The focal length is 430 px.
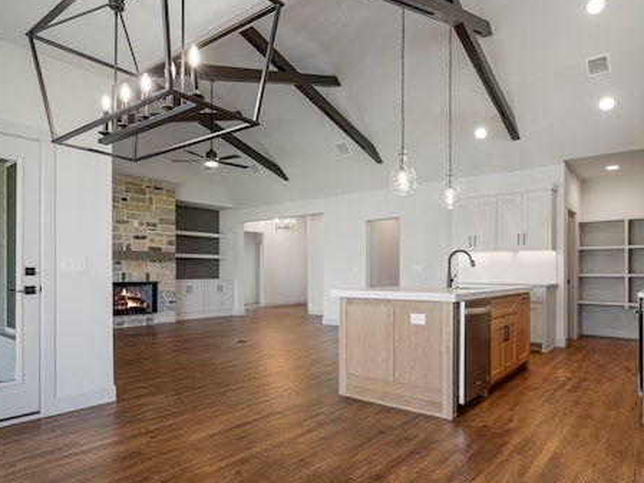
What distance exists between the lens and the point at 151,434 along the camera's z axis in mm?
2970

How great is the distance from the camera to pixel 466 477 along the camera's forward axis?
2.22 m

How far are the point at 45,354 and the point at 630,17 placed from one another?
649 centimetres

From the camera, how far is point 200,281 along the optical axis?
1051 centimetres

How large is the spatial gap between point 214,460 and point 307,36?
5.19 m

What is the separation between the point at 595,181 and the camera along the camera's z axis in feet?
24.4

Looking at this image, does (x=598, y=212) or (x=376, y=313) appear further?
(x=598, y=212)

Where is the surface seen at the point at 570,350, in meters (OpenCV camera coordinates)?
(3.61, 1.59, 5.96)

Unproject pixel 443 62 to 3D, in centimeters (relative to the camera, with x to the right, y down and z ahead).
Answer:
(166, -241, 586)

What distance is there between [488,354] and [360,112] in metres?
4.78

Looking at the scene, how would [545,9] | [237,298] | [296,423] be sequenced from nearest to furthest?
[296,423] → [545,9] → [237,298]

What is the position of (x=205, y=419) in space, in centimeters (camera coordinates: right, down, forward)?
(-88, 136, 327)

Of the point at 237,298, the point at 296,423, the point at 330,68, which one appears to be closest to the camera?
the point at 296,423

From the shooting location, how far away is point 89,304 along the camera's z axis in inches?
144

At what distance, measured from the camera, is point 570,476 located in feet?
7.23

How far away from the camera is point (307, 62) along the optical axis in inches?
252

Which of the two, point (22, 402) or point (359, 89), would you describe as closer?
point (22, 402)

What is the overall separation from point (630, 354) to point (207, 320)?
26.7ft

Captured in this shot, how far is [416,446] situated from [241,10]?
292cm

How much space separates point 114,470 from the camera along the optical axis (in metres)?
2.43

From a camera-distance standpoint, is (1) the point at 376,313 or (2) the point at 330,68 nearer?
(1) the point at 376,313

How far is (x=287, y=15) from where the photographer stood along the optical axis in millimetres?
5314

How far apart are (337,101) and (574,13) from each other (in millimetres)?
3489
